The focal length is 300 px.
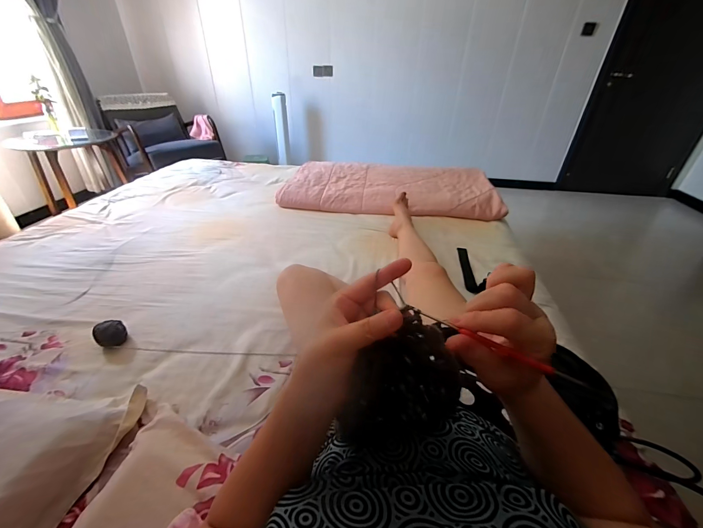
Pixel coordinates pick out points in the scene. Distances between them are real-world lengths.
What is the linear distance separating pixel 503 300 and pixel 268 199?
125.2cm

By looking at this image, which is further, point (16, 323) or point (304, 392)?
point (16, 323)

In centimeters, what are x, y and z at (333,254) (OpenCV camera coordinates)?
(-6.1, -3.3, 100.3)

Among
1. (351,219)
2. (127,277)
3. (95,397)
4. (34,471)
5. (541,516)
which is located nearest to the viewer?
(541,516)

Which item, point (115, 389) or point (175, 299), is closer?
point (115, 389)

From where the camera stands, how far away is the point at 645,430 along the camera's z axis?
4.094ft

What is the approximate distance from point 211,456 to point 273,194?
1124 millimetres

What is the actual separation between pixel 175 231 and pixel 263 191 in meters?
0.458

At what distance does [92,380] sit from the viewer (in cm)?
59.8

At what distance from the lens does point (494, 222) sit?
3.914ft

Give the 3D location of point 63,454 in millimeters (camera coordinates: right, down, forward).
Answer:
(-409, 270, 430)

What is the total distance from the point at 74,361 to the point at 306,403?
65.6 centimetres

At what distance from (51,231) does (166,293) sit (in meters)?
0.654

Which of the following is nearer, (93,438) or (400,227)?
(93,438)

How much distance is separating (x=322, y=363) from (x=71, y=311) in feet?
2.836

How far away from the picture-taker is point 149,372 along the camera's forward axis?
61.3 cm

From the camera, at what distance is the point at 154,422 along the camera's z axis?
0.468 meters

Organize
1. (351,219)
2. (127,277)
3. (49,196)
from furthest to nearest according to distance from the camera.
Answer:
(49,196)
(351,219)
(127,277)

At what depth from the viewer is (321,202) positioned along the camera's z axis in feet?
4.102

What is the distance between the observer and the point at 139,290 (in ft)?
2.697

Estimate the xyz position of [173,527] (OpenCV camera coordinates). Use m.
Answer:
(-0.185, 0.273, 0.315)

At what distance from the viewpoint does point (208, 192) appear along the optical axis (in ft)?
4.504

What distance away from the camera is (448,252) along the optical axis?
1.008 metres
